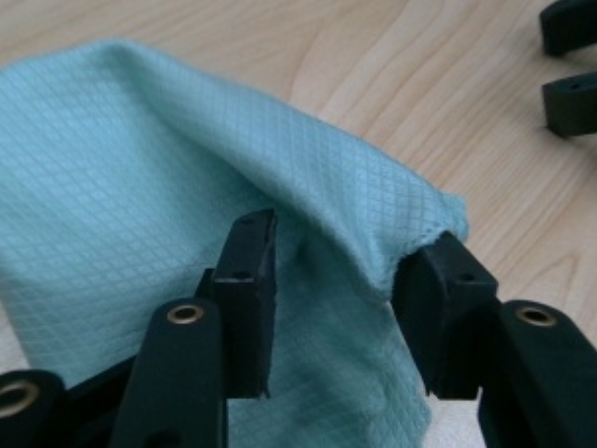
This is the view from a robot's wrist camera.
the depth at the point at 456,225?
9.4 centimetres.

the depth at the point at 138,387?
5.3 centimetres.

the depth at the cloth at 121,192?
9.9 centimetres.

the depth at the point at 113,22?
17.0 centimetres.

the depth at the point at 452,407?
11.3 centimetres.

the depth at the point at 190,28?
17.6 centimetres.

